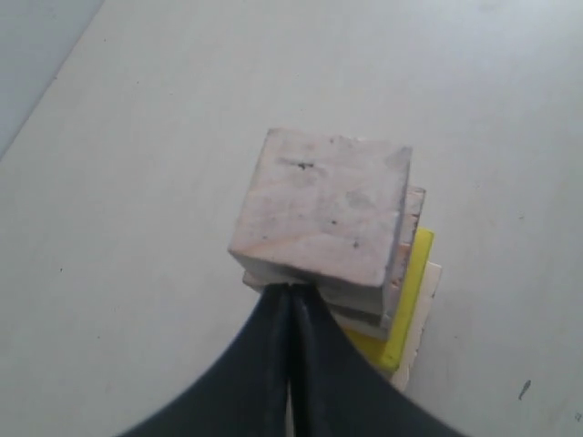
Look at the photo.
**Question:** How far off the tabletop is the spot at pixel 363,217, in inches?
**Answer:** 9.1in

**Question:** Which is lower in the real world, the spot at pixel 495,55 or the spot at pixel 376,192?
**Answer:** the spot at pixel 495,55

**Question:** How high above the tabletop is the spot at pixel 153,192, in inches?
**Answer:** 0.0in

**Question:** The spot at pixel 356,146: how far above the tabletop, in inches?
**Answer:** 9.1in

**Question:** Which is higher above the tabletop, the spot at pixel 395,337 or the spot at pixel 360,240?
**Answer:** the spot at pixel 360,240

